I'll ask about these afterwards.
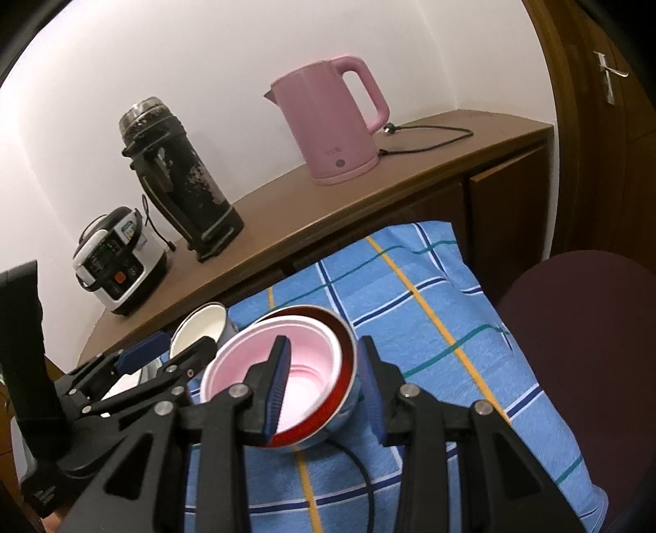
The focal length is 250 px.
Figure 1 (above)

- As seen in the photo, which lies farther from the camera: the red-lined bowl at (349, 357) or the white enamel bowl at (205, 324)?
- the white enamel bowl
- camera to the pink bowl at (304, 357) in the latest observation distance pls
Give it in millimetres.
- 214 mm
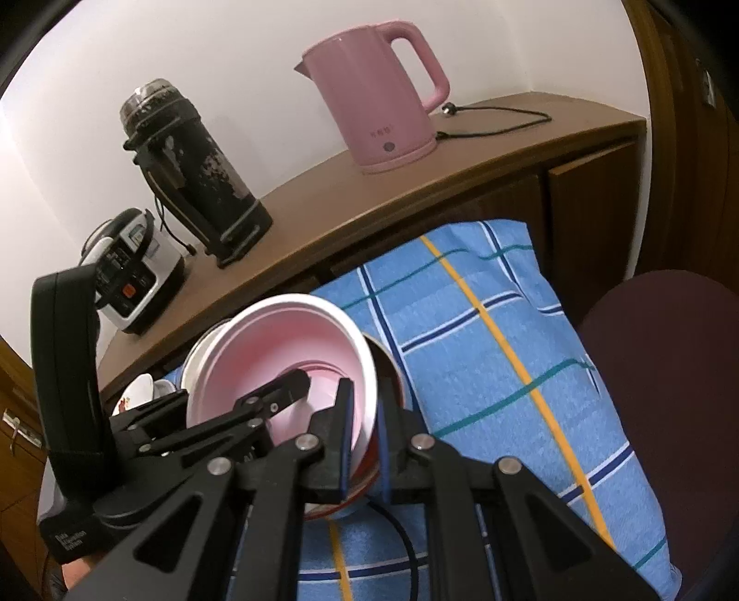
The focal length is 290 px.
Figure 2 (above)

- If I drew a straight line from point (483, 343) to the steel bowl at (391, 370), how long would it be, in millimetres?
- 88 mm
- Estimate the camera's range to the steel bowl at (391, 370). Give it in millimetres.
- 150 mm
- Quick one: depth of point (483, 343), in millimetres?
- 196 mm
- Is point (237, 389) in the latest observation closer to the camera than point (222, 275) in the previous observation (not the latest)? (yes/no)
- yes
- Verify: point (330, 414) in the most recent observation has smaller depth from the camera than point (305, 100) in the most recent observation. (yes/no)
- yes
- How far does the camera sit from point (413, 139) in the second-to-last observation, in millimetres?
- 476 mm
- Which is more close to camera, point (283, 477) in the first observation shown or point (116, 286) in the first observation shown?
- point (283, 477) in the first observation shown
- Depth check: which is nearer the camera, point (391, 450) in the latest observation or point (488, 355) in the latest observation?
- point (391, 450) in the latest observation
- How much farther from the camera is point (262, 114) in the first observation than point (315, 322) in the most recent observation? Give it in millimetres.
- 405 mm
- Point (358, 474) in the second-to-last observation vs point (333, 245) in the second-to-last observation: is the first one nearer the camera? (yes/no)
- yes
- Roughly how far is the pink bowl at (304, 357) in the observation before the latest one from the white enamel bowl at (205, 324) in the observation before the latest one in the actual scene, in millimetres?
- 185 mm
